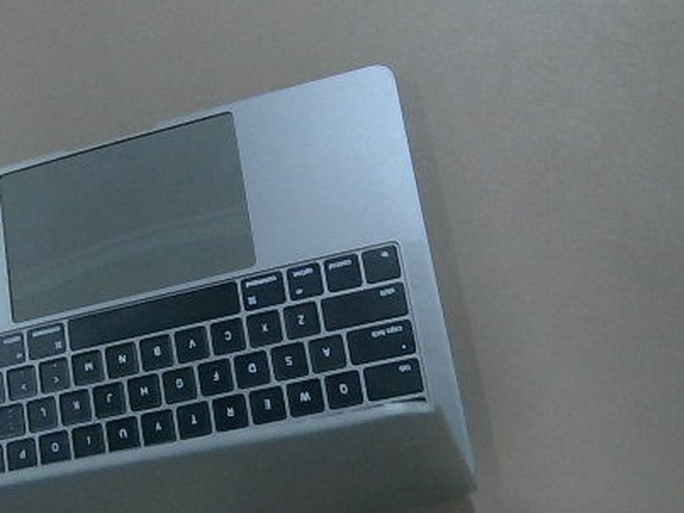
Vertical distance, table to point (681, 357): 0.0 inches
